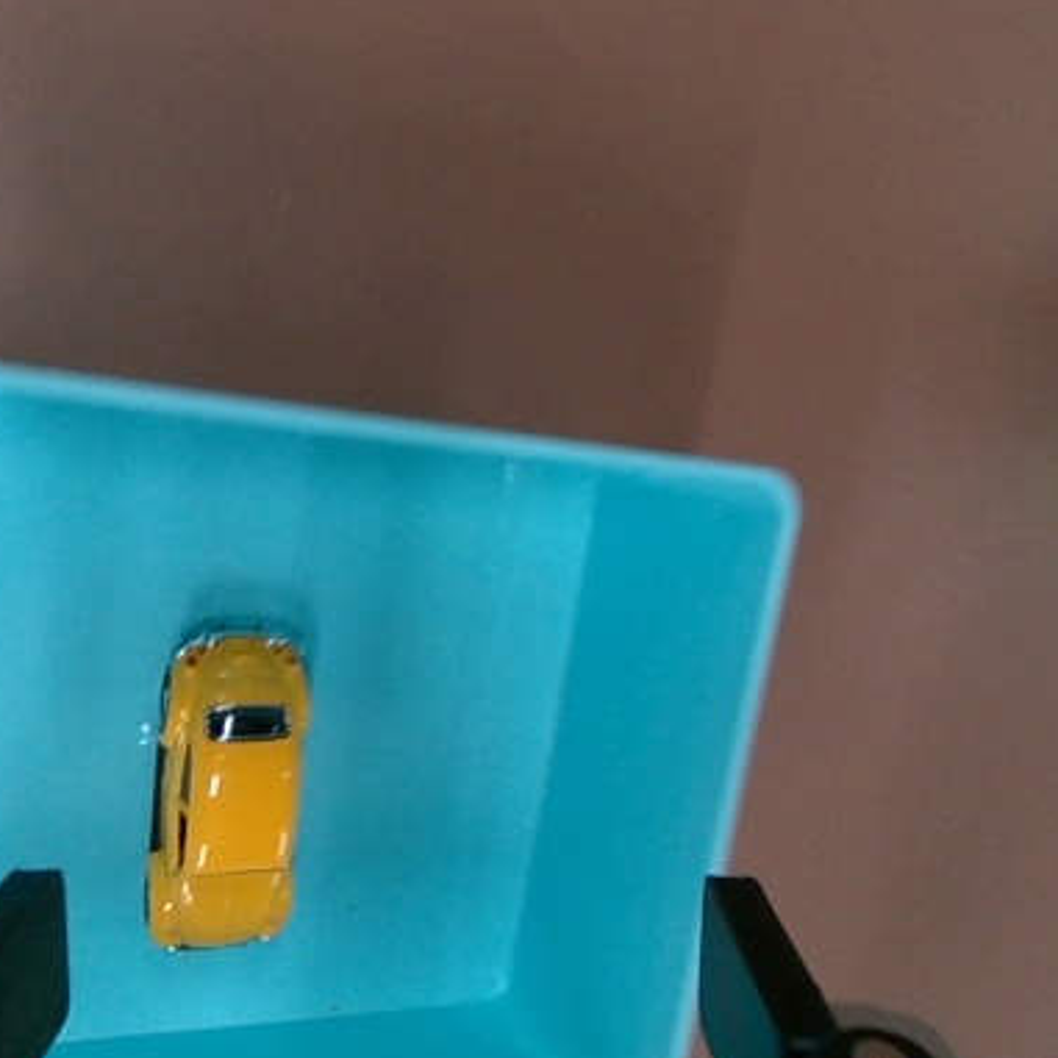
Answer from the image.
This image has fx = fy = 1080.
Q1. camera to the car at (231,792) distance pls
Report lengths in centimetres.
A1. Around 33 cm.

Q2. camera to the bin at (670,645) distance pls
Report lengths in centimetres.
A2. Around 35 cm.

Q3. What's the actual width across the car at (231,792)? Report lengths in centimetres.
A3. I'd say 5 cm.

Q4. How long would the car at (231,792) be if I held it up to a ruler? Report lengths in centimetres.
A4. Looks like 10 cm.

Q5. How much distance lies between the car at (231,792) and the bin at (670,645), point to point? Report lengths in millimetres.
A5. I'd say 147 mm.

